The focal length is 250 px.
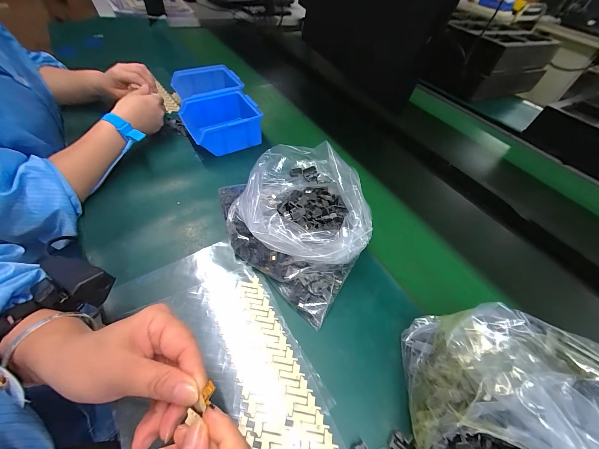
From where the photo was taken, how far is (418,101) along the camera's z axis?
0.682 metres

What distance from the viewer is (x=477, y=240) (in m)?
0.553

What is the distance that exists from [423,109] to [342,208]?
1.616ft

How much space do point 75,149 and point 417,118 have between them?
0.771 m

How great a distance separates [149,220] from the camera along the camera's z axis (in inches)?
15.29

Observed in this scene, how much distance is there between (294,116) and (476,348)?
1.887 ft

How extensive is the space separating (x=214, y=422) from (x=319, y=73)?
0.864 metres

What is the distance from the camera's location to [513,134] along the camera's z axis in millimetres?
718

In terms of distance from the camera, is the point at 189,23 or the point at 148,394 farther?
the point at 189,23

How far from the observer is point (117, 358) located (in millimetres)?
169

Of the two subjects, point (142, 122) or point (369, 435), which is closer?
point (369, 435)

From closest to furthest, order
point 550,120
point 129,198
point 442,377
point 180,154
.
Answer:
1. point 442,377
2. point 129,198
3. point 180,154
4. point 550,120

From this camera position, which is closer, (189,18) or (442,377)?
(442,377)

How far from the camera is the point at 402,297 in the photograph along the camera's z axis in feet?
1.133

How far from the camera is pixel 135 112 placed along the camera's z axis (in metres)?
0.437

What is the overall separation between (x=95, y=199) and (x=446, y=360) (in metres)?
0.514

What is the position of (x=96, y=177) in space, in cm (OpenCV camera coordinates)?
(-33.7, -7.9, 42.3)

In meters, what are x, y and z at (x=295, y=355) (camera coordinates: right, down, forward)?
(-0.005, 0.149, 0.289)

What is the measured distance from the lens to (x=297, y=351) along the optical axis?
292 mm

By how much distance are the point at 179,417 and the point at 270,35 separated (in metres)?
1.243

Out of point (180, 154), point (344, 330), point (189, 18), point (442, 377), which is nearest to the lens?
point (442, 377)

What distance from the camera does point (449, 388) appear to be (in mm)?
228

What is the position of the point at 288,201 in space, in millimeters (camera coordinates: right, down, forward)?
(-16, -34, 378)
